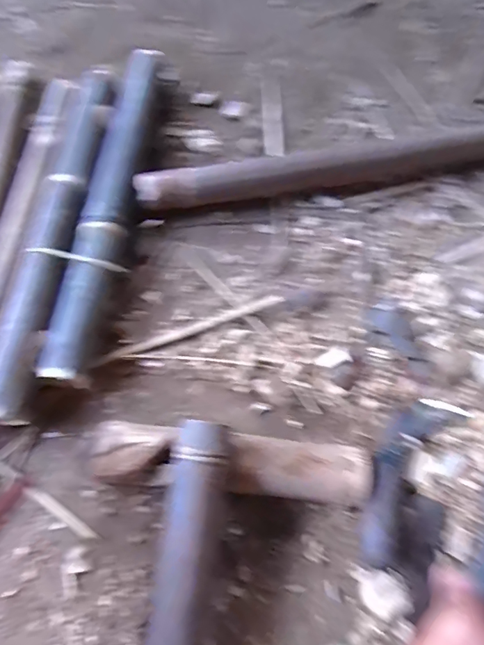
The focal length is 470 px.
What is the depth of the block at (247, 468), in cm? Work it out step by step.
Edges: (90, 450), (370, 477)
Actual size ≈ 33.7 cm
Apparent size = sqrt((370 - 90)^2 + (477 - 450)^2) = 281 px
Distance from the camera = focal length * actual size / apparent size = 470 * 33.7 / 281 = 56.4 cm
